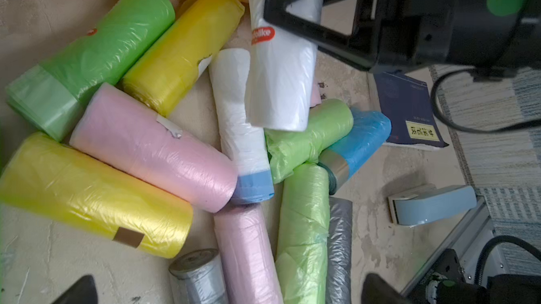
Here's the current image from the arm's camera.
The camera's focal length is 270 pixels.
1. If a gradient fades the image to black at its bottom edge, which of the green roll seen at (53,90) or the yellow roll seen at (56,183) would be dimmed more?
The yellow roll.
2. Turn the image a quarter turn anticlockwise: which of the green roll seen at (53,90) or the yellow roll seen at (56,183) is then nearer the left-hand edge?
The green roll.
3. Which side edge, right or left, would the yellow roll seen at (56,183) leave the frame through if it took the shortest horizontal path out?
Left.
4. If the image were rotated by two quarter turns, would the green roll seen at (53,90) sit on the right or left?
Right.
